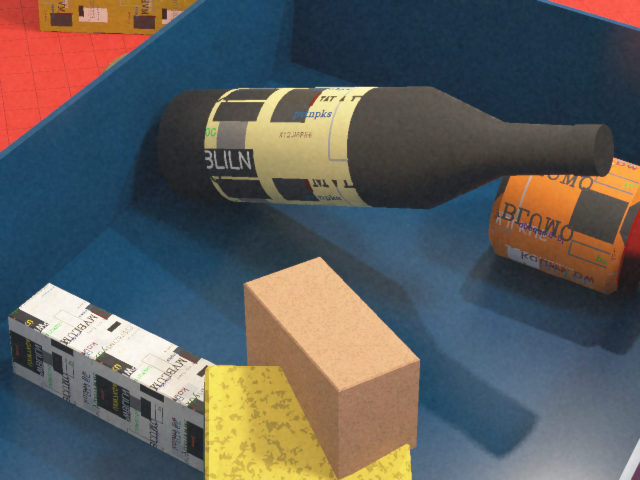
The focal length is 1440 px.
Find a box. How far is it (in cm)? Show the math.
Location: (335, 363)
Endpoints: (266, 276), (400, 446)
Size in pixels = √((400 − 266)² + (446 − 276)²) = 216 px
Real size ≈ 11.4 cm
Distance from the camera = focal length × real size ÷ size in pixels = 1440 × 11.4 ÷ 216 = 76.0 cm
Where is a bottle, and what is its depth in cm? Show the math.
Location: (358, 146)
Endpoints: (385, 87), (385, 207)
Size in pixels = 207 − 87 = 120 px
Real size ≈ 7.4 cm
Distance from the camera = focal length × real size ÷ size in pixels = 1440 × 7.4 ÷ 120 = 88.8 cm
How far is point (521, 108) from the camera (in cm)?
107.0
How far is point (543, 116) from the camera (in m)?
1.065
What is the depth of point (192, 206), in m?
0.995
